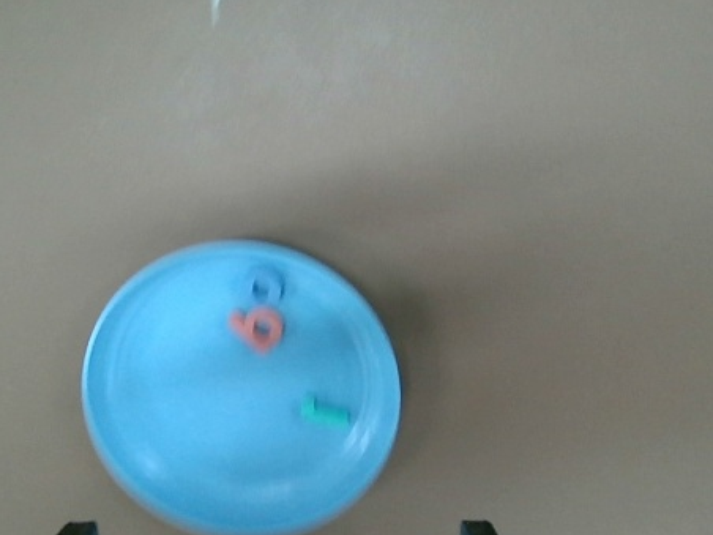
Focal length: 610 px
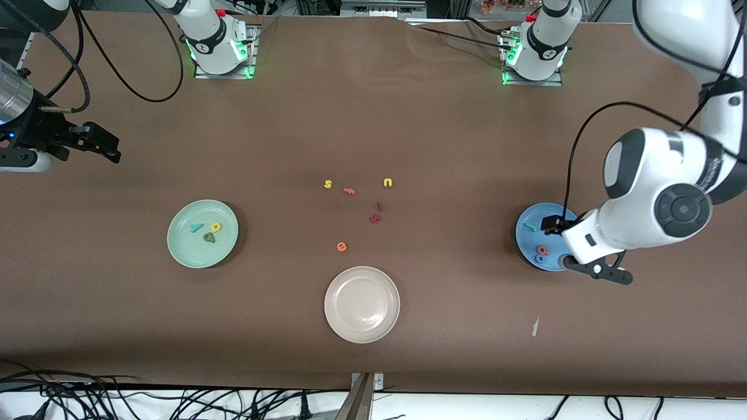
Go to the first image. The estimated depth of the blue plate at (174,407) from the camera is 39.0 centimeters.
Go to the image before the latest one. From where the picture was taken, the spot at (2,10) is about 34.2 centimeters away.
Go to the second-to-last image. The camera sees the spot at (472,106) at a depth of 36.6 centimeters.
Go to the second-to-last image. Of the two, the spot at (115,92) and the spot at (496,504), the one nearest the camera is the spot at (115,92).
